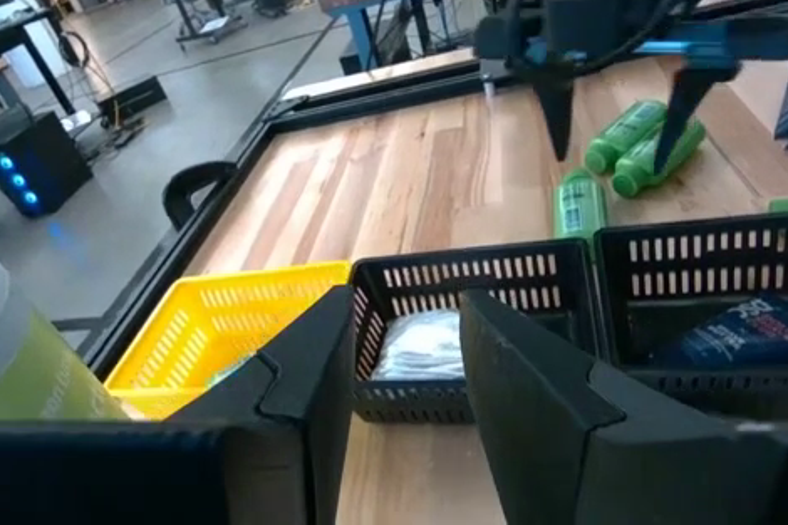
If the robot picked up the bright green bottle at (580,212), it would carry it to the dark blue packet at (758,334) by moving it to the right in the frame.
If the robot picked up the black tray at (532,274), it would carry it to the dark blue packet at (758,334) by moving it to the right in the frame.
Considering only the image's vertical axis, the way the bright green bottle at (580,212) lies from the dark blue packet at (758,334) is up.
